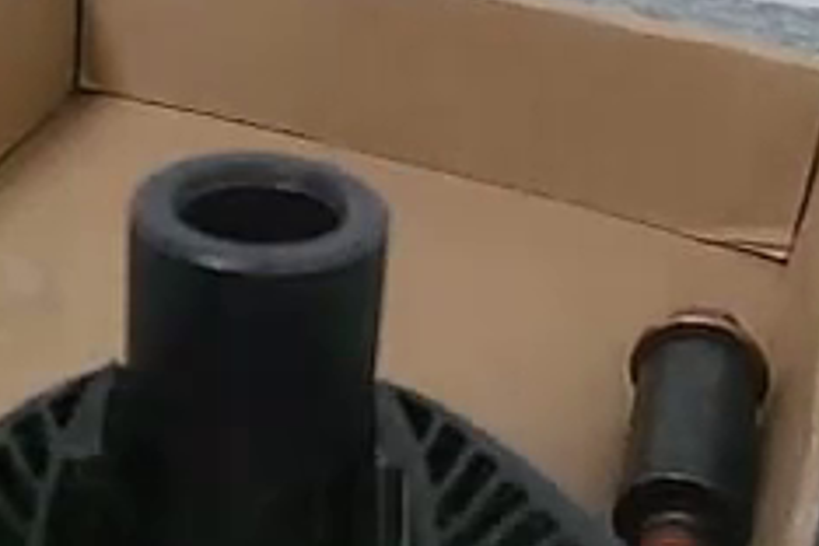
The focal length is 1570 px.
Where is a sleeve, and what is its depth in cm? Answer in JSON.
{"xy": [253, 386], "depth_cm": 10.7}
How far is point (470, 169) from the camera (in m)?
0.307
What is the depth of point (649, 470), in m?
0.213
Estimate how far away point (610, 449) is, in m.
0.239
